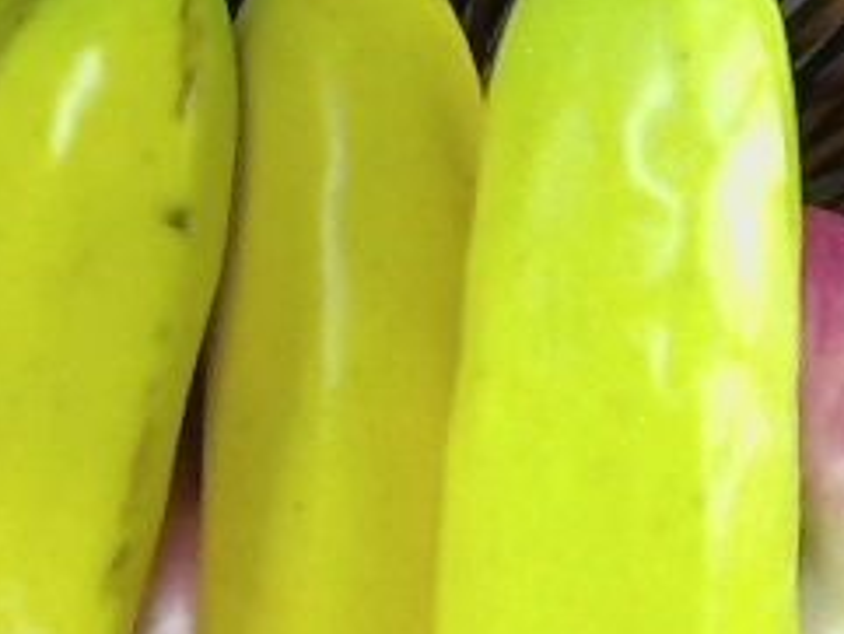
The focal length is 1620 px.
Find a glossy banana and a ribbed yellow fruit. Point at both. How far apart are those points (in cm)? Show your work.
Glossy banana: pixel (611, 443), depth: about 16.8 cm
Ribbed yellow fruit: pixel (40, 187), depth: about 18.3 cm
Offset in the image plane: about 6.8 cm
Depth offset = 18.3 - 16.8 = 1.5 cm
Straight-line distance = sqrt(offset in the image plane^2 + depth offset^2) = sqrt(6.8^2 + 1.5^2) = 7.0 cm
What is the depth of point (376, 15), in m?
0.207
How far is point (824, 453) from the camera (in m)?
0.199
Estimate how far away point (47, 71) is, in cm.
18.7
